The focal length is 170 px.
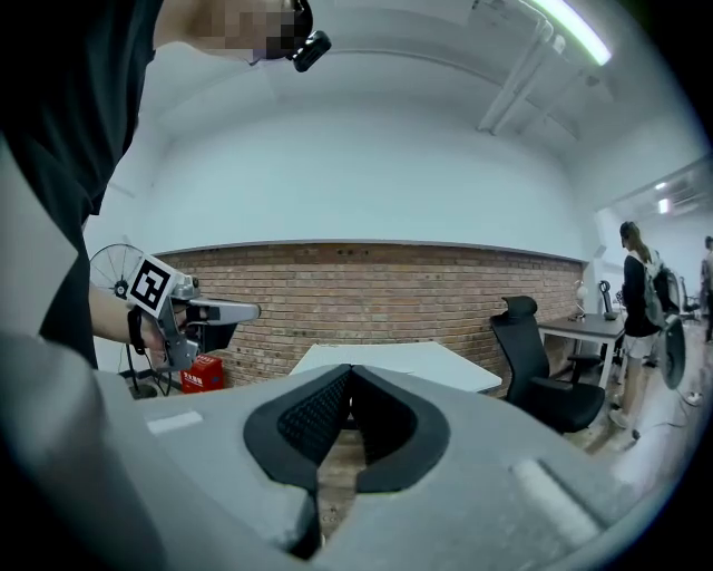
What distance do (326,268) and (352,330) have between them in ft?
1.599

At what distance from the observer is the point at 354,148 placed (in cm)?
118.4

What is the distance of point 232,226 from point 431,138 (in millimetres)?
1926

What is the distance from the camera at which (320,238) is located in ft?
3.616

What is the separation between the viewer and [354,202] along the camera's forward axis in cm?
112.7

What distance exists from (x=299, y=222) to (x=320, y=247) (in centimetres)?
23.8

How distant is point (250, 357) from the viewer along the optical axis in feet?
3.834

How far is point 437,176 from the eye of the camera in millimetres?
1139

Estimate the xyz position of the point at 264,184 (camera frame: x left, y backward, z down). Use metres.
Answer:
(0.741, -1.158, -0.815)

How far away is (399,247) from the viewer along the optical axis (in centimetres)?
121.0

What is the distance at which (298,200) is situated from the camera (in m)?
1.138

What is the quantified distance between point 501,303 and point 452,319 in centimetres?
48.9

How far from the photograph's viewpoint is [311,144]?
1187mm

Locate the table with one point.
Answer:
(391,363)

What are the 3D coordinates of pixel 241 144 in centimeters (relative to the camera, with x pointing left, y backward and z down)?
(115.2, -120.3, -141.4)
